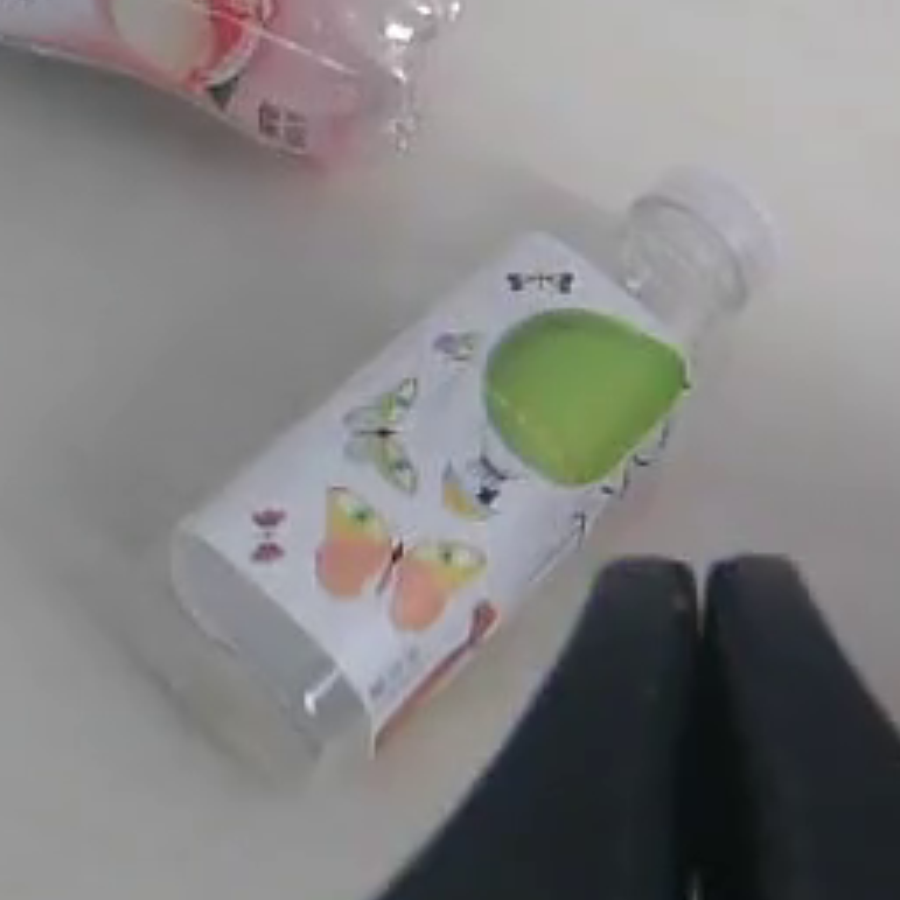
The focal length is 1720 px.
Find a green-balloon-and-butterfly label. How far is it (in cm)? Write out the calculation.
Pixel: (404, 516)
Opposite edges: (295, 620), (644, 312)
Apparent size = √((644 - 295)² + (620 - 312)²) = 465 px
True size ≈ 10.6 cm
Distance from the camera = focal length · true size / apparent size = 1720 · 10.6 / 465 = 39.2 cm
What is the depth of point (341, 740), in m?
0.366
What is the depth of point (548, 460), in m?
0.386
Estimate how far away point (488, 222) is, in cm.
49.1
